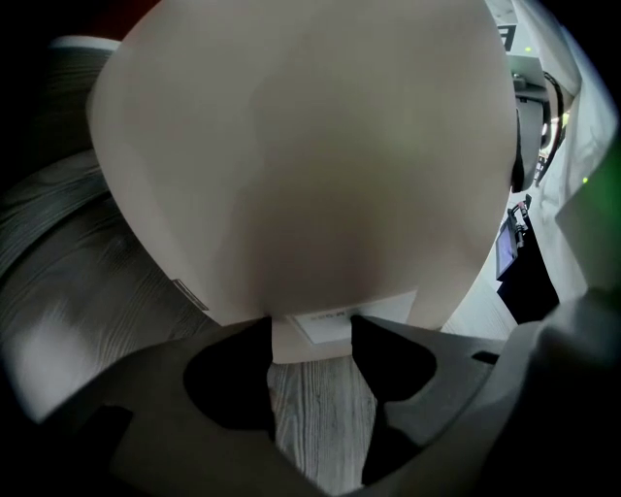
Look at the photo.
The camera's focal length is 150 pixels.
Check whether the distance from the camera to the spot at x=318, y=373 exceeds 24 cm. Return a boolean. false
